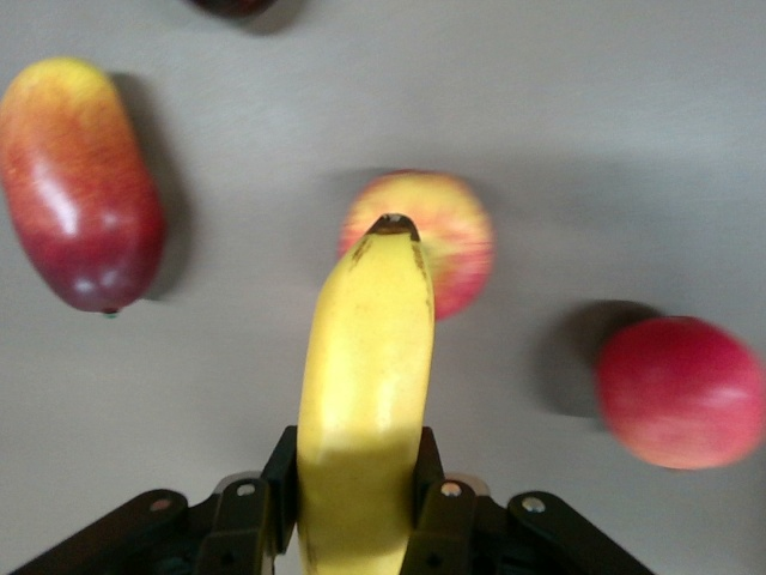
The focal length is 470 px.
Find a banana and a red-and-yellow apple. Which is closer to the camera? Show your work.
Banana: pixel (371, 342), depth ≈ 12.3 cm
Red-and-yellow apple: pixel (679, 383), depth ≈ 21.3 cm
Depths: 12.3 < 21.3
Closer: banana
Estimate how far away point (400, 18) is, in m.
0.225
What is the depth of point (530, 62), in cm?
22.9
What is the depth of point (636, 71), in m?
0.229
